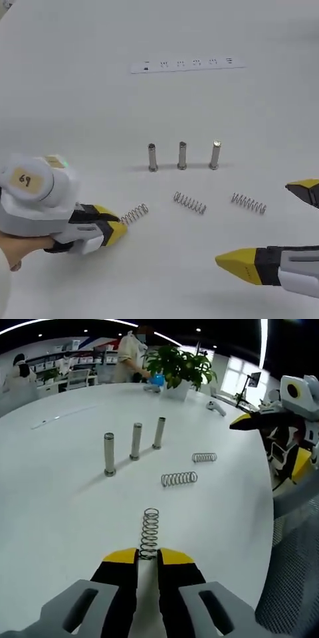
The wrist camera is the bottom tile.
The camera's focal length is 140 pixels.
the pins located at (136, 441) z-depth (meters): 0.197
line length the pins located at (136, 441) to the potted plant located at (179, 369) (meters): 0.619
closer one (the potted plant located at (179, 369), pixel (143, 558)): pixel (143, 558)
pixel (100, 457) compared to pixel (224, 450), nearer: pixel (100, 457)
pixel (124, 496) distance from lens (meters): 0.163
pixel (166, 537) camera depth (meters): 0.135
pixel (60, 557) depth (from camera) (meters): 0.092
pixel (200, 409) camera depth (meters): 0.627
